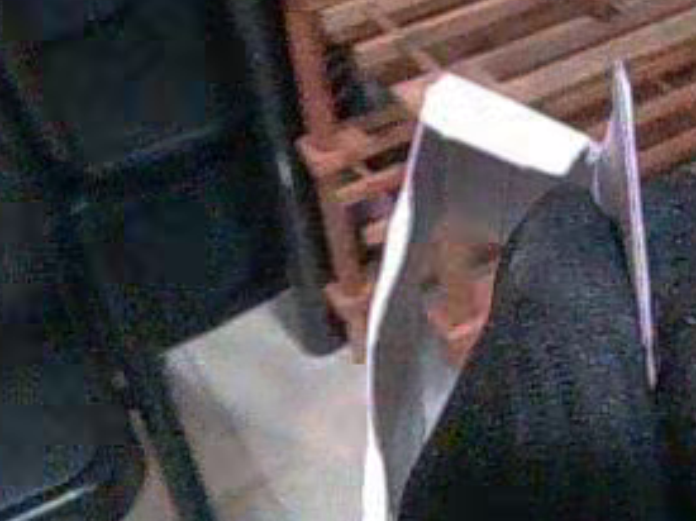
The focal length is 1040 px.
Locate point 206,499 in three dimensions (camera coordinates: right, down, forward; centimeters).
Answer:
(-7.7, 13.4, 61.9)

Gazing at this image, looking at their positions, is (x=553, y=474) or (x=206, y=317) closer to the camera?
(x=553, y=474)

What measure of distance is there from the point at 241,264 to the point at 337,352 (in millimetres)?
121

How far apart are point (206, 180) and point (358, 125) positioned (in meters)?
0.160

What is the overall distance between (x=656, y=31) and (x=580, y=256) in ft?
1.754

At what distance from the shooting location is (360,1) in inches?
24.31

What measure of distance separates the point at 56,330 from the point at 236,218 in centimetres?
38.7

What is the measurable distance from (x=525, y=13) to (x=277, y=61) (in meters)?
0.238

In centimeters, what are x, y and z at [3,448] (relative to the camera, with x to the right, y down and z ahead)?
(-16.4, 9.0, 54.6)

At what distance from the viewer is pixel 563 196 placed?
9.5 centimetres

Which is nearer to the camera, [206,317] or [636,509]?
[636,509]

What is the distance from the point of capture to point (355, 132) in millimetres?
810

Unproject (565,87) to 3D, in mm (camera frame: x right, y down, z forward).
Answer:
(119, -94, 550)

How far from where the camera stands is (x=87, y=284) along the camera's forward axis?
54.8cm

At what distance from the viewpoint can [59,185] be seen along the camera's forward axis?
503mm

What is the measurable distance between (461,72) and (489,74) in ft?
0.052

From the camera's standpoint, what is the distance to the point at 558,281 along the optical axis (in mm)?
71

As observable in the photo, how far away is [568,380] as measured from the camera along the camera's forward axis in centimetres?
6.3

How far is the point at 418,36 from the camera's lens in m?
0.589

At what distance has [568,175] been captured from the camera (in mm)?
102
